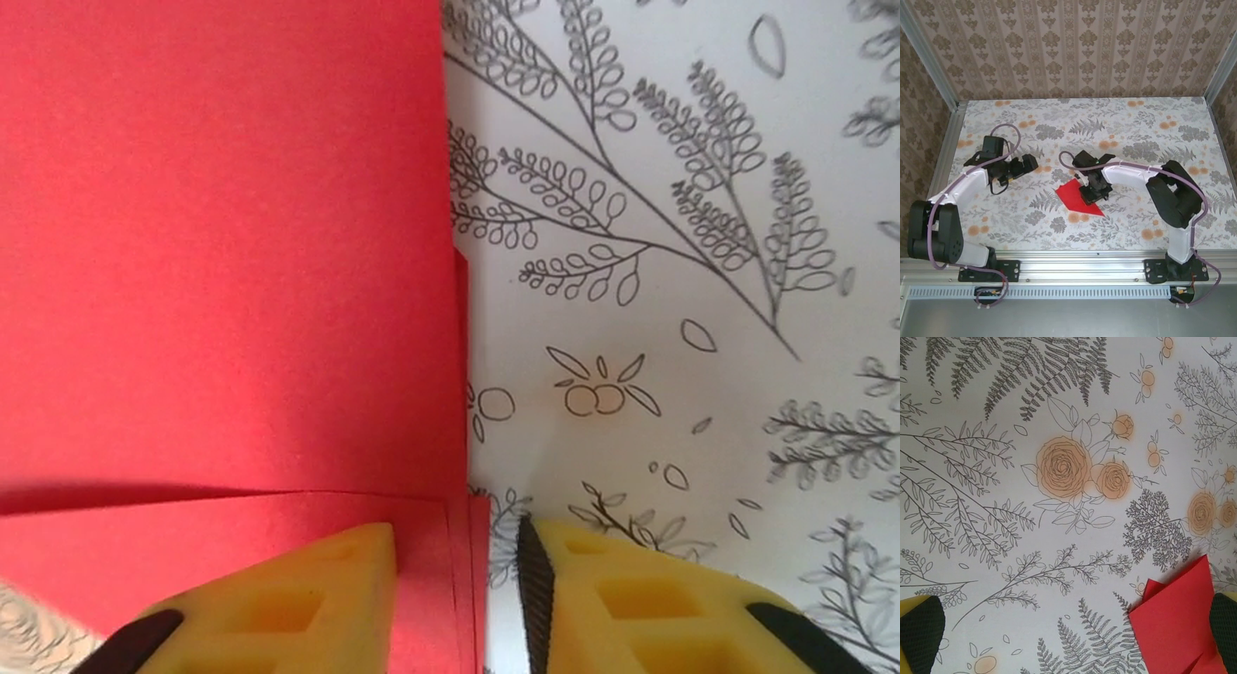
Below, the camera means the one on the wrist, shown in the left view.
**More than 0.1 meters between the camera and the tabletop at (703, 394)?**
no

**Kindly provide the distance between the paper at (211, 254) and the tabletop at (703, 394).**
0.075 meters

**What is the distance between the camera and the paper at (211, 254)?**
0.079 meters

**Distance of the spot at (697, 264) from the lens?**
0.074 meters

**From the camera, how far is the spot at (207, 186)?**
0.076 meters

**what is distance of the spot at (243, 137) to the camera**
0.073 meters

